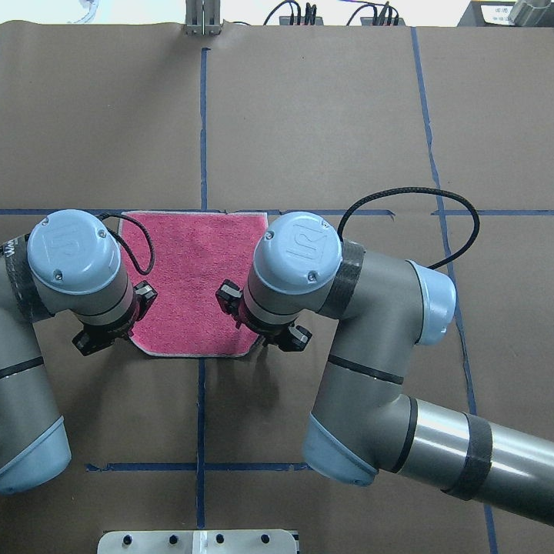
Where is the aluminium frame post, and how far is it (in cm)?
(202, 17), 99.1 cm
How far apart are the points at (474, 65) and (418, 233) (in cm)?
38.0
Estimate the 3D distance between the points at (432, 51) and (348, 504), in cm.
82.5
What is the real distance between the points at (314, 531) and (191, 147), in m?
0.635
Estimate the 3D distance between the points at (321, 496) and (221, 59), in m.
0.773
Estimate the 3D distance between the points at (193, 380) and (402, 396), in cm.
35.0
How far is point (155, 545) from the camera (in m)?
0.706
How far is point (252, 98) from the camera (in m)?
0.981
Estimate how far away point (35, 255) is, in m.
0.474
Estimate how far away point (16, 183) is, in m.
0.910
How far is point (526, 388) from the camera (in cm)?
79.7
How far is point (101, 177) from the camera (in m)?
0.925
